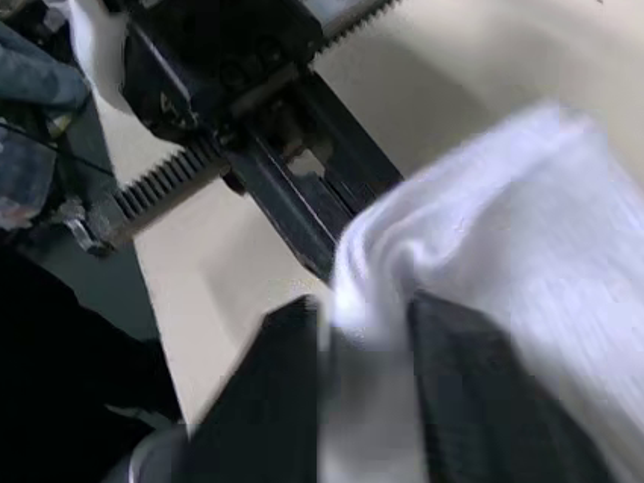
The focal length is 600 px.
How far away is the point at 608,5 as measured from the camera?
16.1cm

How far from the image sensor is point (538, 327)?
0.337 feet

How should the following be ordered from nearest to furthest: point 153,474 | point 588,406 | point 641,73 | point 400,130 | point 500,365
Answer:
point 500,365 < point 588,406 < point 641,73 < point 400,130 < point 153,474

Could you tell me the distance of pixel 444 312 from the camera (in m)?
0.09

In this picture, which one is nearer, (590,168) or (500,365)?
(500,365)

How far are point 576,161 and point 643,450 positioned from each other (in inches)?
2.24

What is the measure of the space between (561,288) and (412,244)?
0.094ft

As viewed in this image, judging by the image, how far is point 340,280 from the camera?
0.10 meters

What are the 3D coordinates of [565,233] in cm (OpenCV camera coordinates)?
(4.5, -0.1, 11.0)

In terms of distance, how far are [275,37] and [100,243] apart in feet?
0.24

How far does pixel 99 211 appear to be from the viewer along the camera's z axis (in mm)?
161

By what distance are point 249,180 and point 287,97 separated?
0.071 feet

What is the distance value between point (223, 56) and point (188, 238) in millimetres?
96

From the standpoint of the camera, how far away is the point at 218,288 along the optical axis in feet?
0.64

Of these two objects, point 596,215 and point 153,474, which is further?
point 153,474

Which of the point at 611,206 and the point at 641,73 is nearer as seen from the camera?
the point at 611,206

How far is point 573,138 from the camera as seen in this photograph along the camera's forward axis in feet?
0.41

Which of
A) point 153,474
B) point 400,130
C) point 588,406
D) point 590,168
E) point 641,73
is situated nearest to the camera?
point 588,406

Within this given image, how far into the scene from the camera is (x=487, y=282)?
105 mm

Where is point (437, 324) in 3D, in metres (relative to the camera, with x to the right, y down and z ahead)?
(0.016, 0.012, 0.082)

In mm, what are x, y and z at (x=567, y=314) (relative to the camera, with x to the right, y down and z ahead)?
(43, 13, 103)

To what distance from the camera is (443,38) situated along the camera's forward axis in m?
0.19

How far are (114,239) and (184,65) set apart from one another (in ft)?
0.18
